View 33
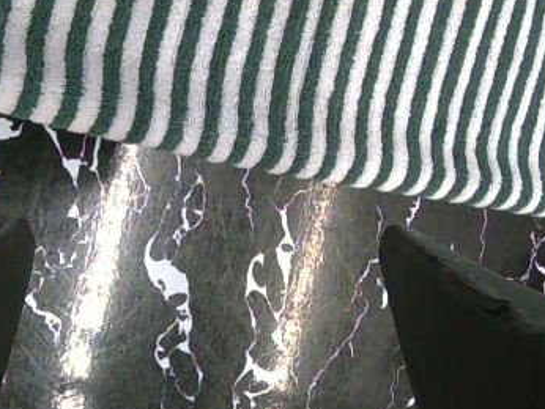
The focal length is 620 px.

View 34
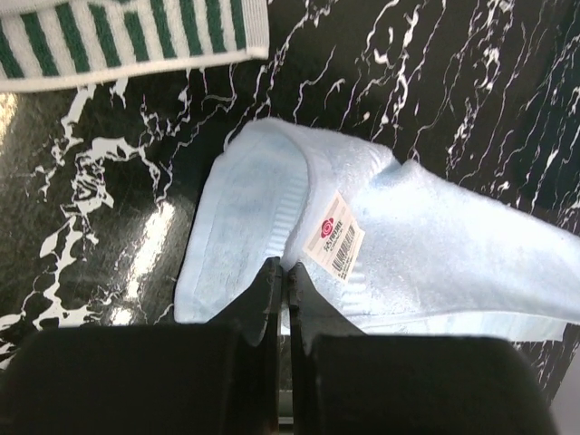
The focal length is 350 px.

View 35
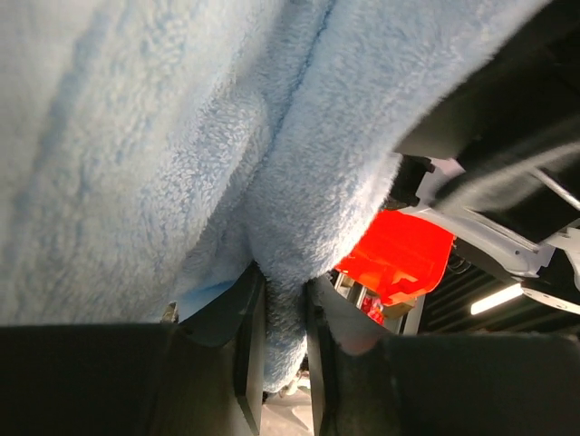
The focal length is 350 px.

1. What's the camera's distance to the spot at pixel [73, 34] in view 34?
about 7.3 inches
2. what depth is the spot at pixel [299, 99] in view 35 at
about 4.4 inches
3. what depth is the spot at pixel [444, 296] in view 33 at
about 4.6 inches
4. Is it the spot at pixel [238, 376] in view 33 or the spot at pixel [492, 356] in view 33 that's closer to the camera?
the spot at pixel [492, 356] in view 33
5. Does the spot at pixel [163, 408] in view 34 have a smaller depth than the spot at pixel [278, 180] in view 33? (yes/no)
yes
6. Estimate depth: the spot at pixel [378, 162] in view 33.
about 12.3 inches
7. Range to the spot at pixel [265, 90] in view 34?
about 9.9 inches
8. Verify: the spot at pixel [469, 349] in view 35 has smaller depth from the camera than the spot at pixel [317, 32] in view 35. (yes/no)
yes
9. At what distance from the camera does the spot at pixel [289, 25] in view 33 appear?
about 11.2 inches
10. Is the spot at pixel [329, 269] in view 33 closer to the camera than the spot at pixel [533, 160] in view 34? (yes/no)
yes
